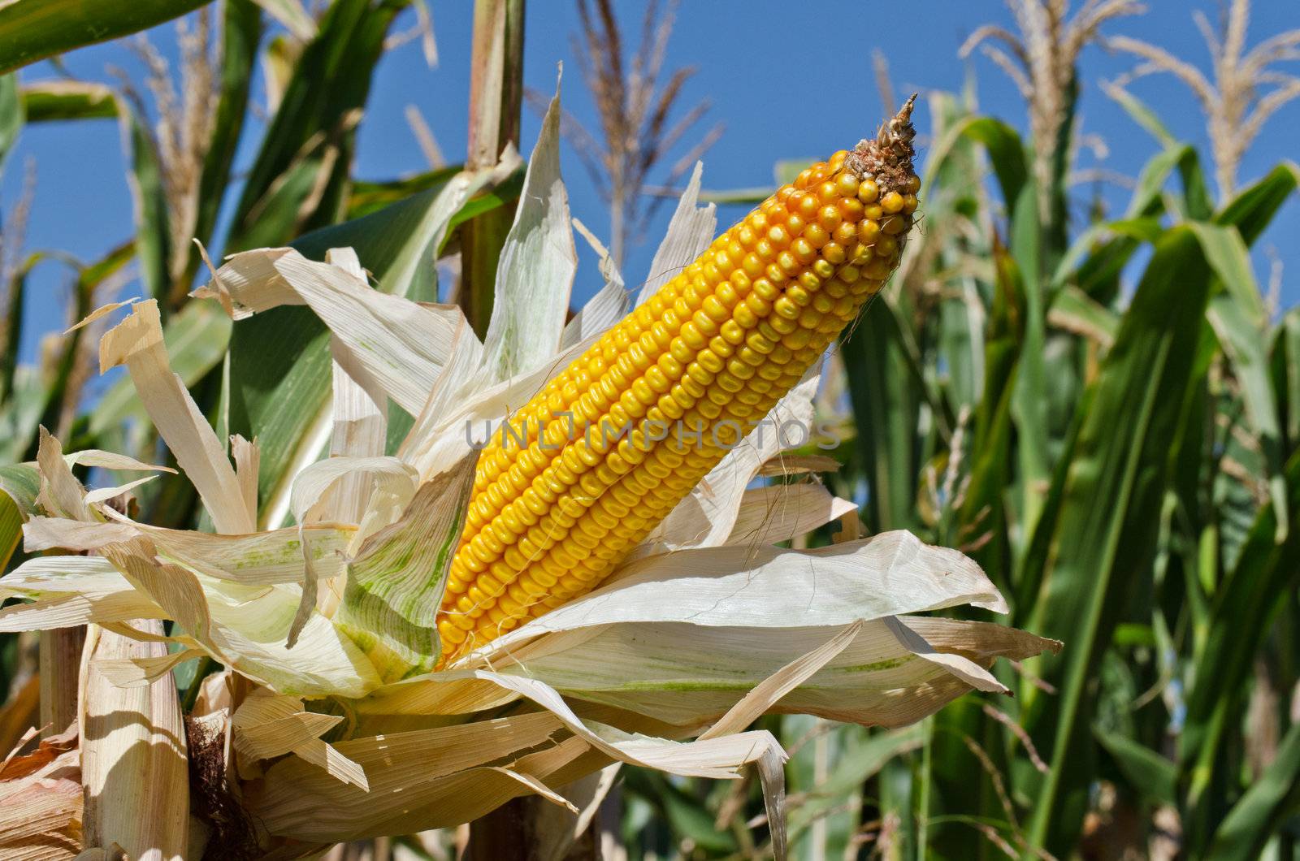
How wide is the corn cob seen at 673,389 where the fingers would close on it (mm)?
Approx. 44 millimeters.
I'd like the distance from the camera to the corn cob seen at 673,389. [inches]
Approx. 14.6 inches.
